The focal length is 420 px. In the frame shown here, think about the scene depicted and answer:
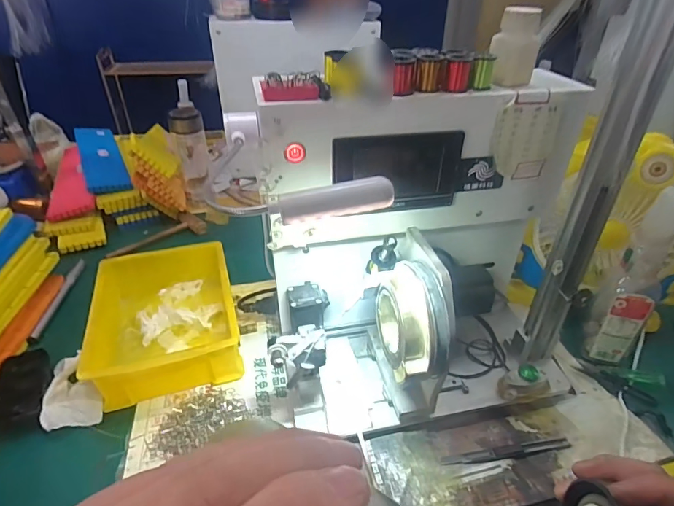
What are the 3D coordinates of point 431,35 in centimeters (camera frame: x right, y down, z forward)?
(48.8, -111.1, 218.6)

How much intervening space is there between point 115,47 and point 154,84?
20.7 cm

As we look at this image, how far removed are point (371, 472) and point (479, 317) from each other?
279 mm

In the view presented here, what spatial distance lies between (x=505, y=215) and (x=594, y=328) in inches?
8.36

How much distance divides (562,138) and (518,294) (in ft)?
0.963

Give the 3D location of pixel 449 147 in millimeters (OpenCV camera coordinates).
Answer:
(118, -109, 437)

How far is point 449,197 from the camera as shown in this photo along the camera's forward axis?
47.0 cm

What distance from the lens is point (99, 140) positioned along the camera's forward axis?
100.8cm

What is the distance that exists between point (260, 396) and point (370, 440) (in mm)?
147

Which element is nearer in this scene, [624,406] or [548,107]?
[548,107]

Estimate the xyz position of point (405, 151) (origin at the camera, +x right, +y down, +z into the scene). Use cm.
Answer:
(7.1, -10.4, 43.3)

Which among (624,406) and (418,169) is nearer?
(418,169)

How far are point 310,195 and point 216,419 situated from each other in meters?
0.328

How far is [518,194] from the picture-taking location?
0.492m

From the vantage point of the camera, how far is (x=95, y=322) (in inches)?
21.14

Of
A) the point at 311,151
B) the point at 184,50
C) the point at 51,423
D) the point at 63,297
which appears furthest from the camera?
the point at 184,50

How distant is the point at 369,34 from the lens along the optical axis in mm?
883

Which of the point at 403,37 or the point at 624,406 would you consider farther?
the point at 403,37

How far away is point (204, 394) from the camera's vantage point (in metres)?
0.523

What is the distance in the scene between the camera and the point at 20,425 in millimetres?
472

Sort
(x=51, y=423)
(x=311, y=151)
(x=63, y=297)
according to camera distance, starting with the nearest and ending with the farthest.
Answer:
(x=311, y=151)
(x=51, y=423)
(x=63, y=297)

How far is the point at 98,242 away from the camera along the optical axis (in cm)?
81.0

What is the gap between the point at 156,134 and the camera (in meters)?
0.982
